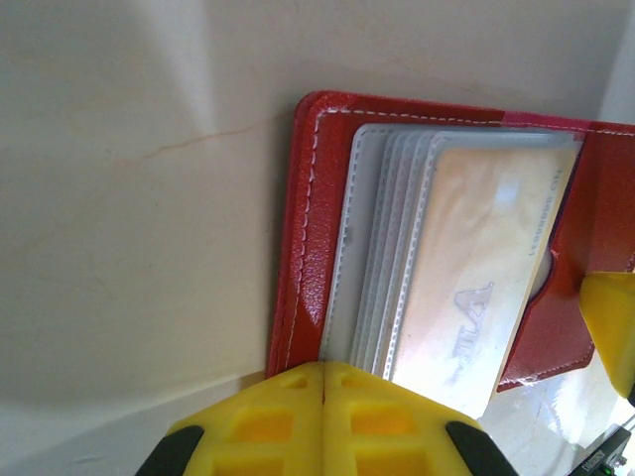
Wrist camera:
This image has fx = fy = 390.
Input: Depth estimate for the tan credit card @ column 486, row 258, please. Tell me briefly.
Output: It's 9.6 cm away.
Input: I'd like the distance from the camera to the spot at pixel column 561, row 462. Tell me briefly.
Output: I'd estimate 30.3 cm.
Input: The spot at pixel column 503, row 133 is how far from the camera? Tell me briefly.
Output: Maybe 8.7 cm.
